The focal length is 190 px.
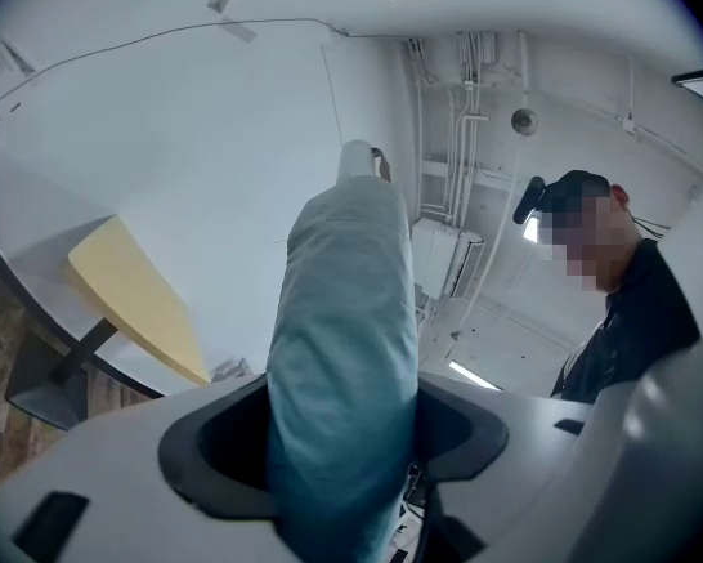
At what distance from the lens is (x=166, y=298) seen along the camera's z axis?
0.66 m

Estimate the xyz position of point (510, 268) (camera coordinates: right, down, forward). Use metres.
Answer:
(2.008, -0.152, 2.117)

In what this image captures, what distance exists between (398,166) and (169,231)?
1.97m

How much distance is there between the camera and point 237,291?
112.6 cm

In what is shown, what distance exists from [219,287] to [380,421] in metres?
1.24

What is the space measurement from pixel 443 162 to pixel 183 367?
2461 mm

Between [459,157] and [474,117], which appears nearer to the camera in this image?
[474,117]

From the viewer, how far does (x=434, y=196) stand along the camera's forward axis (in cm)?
218.3

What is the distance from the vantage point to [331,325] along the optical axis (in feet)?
0.30

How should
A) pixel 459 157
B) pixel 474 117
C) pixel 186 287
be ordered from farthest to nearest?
1. pixel 459 157
2. pixel 474 117
3. pixel 186 287

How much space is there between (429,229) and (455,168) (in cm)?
68.4

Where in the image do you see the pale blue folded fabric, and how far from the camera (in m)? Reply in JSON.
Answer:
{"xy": [343, 371], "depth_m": 0.082}

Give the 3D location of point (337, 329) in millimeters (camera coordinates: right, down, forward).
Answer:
(-6, 22, 90)

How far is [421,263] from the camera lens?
2.35 m

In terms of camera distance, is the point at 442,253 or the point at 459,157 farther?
the point at 442,253

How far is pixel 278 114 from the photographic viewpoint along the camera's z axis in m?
0.83

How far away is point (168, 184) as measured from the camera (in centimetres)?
61.4

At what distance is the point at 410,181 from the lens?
6.543 feet
